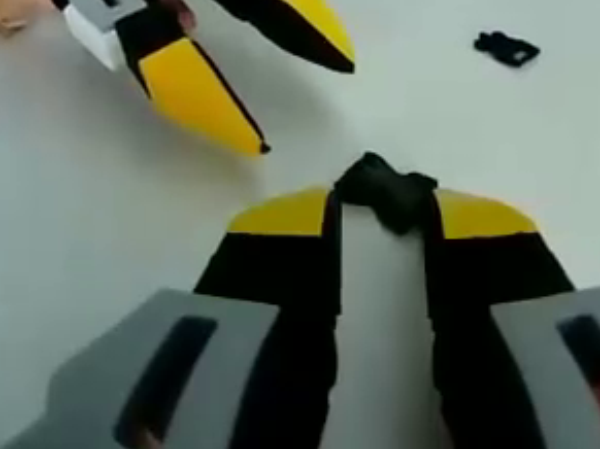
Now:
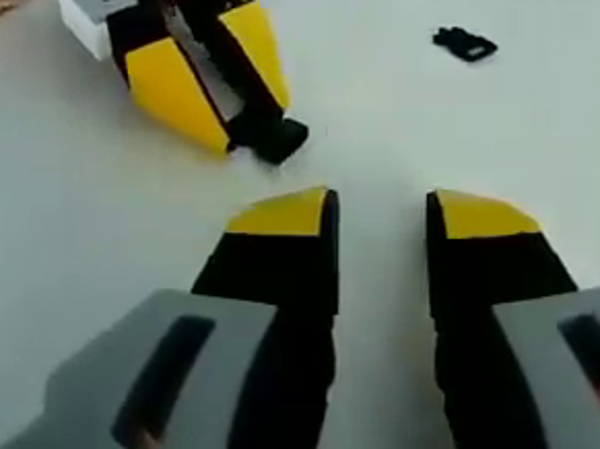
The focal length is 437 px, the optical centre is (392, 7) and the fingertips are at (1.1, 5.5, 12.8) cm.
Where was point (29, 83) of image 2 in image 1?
[42, 99]
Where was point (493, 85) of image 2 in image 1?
[527, 90]
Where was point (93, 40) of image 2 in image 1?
[104, 49]
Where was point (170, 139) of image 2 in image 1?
[192, 149]
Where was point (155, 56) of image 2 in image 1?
[172, 59]
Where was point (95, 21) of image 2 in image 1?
[103, 30]
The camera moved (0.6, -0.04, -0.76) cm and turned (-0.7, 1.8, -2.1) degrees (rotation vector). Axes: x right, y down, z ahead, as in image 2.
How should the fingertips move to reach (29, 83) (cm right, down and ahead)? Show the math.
Same point in image 1: (42, 99)
Lens distortion: too large to triangulate
Depth by eye ≈ 17.6 cm
Right of the camera ≈ -20.0 cm
Down from the camera ≈ 4.2 cm
Offset = (right, down, depth) - fingertips = (-20.0, 4.2, 17.6) - (1.1, 5.5, 12.8) = (-21.1, -1.3, 4.8) cm
Between the fingers? no
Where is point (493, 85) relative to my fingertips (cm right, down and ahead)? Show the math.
Same point in image 1: (527, 90)
Lens distortion: too large to triangulate
Depth by eye ≈ 19.9 cm
Right of the camera ≈ 4.8 cm
Down from the camera ≈ 3.7 cm
Offset = (right, down, depth) - fingertips = (4.8, 3.7, 19.9) - (1.1, 5.5, 12.8) = (3.7, -1.8, 7.1) cm
Between the fingers? no
